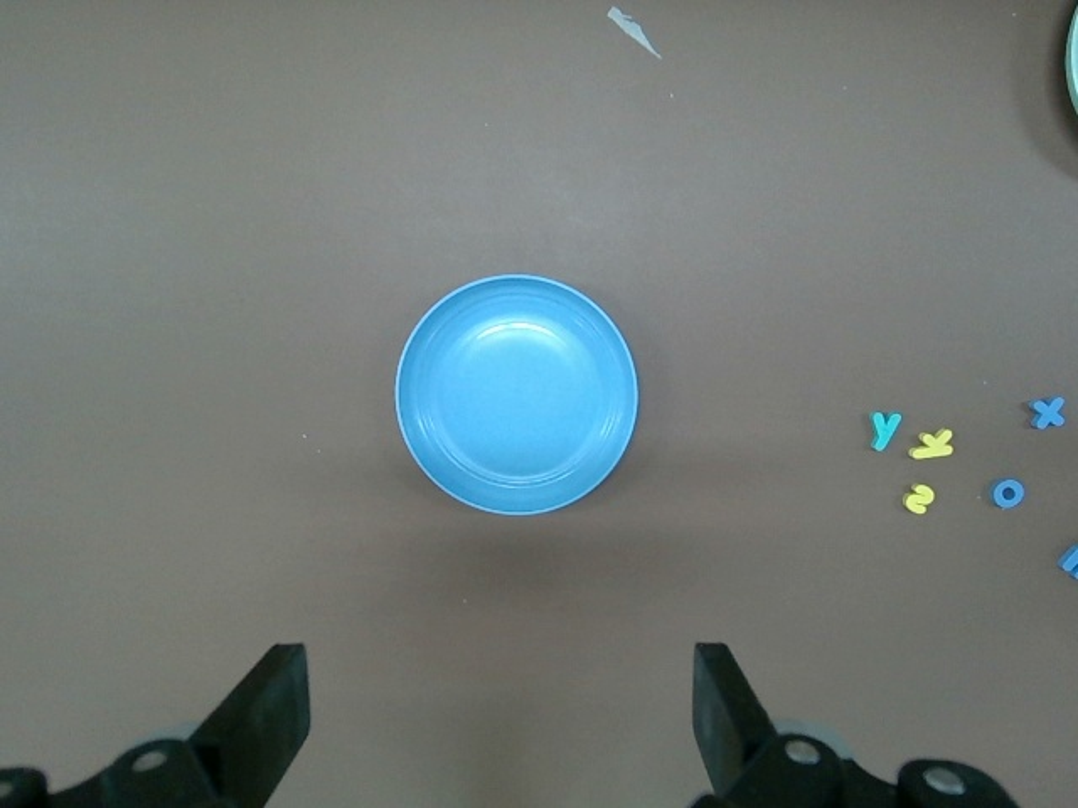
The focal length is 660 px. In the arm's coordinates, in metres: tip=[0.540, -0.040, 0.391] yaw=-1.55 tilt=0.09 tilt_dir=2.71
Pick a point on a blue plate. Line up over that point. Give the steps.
Blue plate: pixel (514, 374)
Going straight down, the gripper lands at: (550, 406)
Error right in the picture ≈ -0.029 m
Error up in the picture ≈ 0.028 m
Picture right, in the arm's axes = (cos(yaw), sin(yaw)) = (cos(-1.55), sin(-1.55)) = (0.021, -1.000)
Picture up, in the arm's axes = (-sin(yaw), cos(yaw)) = (1.000, 0.021)
Move = error right · picture right + error up · picture up = -0.029 · (0.021, -1.000) + 0.028 · (1.000, 0.021) = (0.027, 0.030) m
Goal = tip + move = (0.540, -0.040) + (0.027, 0.030) = (0.567, -0.010) m
Length of the move = √(0.027² + 0.030²) = 0.040 m
Lined up before the move (within 0.02 m)? 0.040 ≥ 0.02, so no
